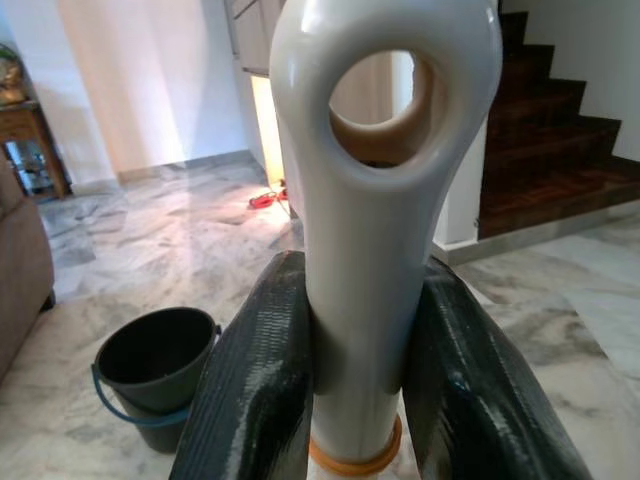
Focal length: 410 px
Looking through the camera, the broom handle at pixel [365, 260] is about 2.4 in away.
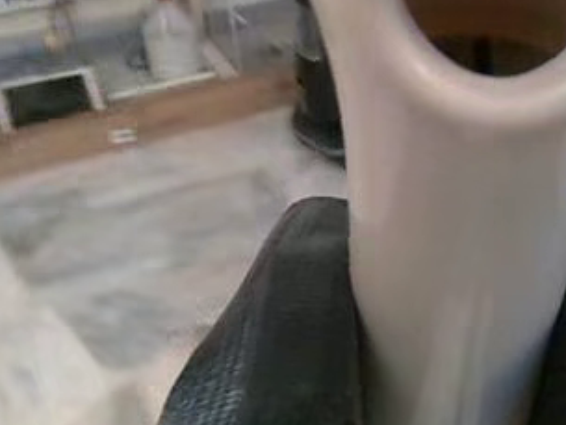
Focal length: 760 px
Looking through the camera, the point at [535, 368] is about 3.0 in away.
